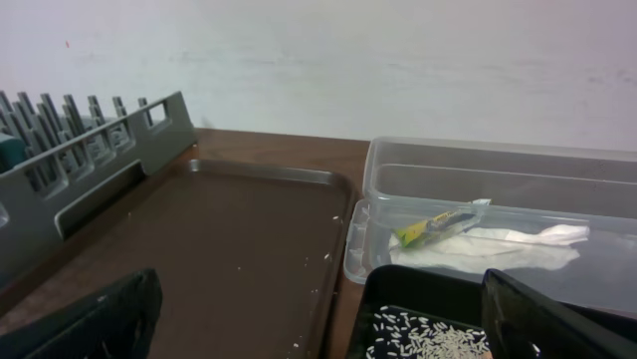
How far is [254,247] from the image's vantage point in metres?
0.361

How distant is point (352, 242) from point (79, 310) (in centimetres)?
30.9

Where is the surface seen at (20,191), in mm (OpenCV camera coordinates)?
(-303, 14, 328)

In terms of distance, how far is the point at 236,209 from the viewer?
1.390 ft

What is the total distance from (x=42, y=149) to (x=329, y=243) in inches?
21.87

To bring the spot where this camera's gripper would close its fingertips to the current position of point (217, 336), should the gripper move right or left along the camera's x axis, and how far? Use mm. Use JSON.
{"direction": "left", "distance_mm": 82}

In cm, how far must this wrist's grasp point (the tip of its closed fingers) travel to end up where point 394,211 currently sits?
19.0

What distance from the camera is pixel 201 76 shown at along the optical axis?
0.636m

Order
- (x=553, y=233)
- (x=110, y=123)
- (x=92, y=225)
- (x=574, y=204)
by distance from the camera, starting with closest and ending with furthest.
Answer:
(x=553, y=233) < (x=574, y=204) < (x=92, y=225) < (x=110, y=123)

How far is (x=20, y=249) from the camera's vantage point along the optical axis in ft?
1.081

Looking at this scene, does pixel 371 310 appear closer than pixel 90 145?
Yes

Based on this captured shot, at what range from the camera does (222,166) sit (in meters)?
0.513

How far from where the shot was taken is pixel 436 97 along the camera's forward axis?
55.2 cm

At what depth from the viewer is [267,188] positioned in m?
0.467

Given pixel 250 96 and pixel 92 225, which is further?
pixel 250 96

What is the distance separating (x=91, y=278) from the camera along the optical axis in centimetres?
32.4

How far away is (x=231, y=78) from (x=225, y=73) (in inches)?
0.58

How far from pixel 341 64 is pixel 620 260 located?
1.484 feet

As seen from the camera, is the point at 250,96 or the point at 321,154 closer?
the point at 321,154

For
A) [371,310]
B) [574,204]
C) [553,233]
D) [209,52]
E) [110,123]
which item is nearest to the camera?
[371,310]

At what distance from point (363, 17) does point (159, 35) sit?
390 mm

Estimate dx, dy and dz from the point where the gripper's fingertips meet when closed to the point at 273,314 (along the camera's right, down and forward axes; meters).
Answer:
(-0.037, 0.086, 0.191)

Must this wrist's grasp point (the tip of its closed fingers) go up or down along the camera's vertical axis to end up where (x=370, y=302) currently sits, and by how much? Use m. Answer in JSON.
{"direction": "down", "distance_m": 0.075}

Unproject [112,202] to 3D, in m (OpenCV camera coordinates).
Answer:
(-0.276, 0.034, 0.436)

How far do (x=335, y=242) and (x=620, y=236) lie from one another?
1.006 feet

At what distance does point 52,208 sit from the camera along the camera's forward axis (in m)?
0.360

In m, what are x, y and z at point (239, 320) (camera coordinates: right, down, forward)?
(-0.067, 0.124, 0.281)
